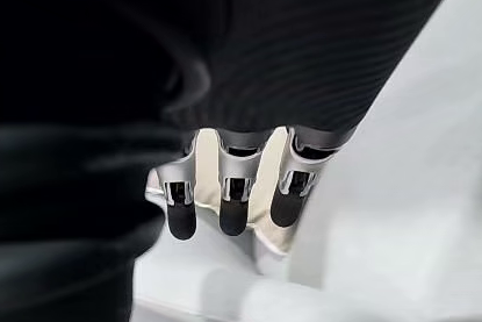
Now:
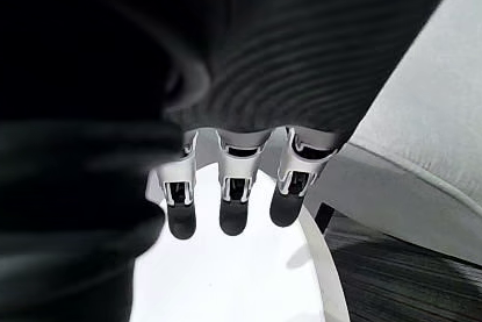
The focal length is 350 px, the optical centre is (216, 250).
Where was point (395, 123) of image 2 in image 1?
out of view
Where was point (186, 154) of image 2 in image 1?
on the gripper
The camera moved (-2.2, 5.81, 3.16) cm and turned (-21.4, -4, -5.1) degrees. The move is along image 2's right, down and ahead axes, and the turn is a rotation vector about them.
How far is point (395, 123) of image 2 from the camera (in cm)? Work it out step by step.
Match in image 1: out of view, so can't triangulate
Depth by eye ≈ 27.9 cm
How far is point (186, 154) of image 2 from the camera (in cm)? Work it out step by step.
Match in image 1: it moves with the camera, so can't triangulate
Depth by eye ≈ 11.3 cm
